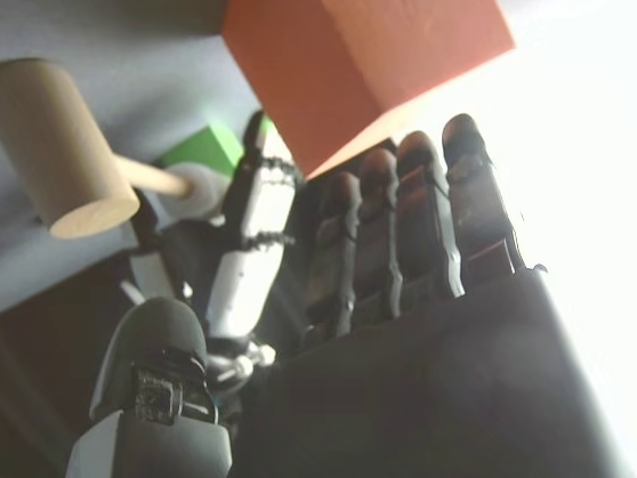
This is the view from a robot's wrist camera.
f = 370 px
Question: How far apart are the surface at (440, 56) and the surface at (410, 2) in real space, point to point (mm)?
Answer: The distance is about 26 millimeters.

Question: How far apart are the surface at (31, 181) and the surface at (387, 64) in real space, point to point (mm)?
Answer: The distance is about 157 millimeters.

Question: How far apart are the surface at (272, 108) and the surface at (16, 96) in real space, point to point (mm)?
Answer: The distance is about 118 millimeters.

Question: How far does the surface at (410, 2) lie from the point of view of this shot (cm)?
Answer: About 17.0 centimeters.

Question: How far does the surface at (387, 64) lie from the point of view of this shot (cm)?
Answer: 16.3 centimeters, roughly.

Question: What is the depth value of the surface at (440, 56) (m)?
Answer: About 0.173 meters from the camera.

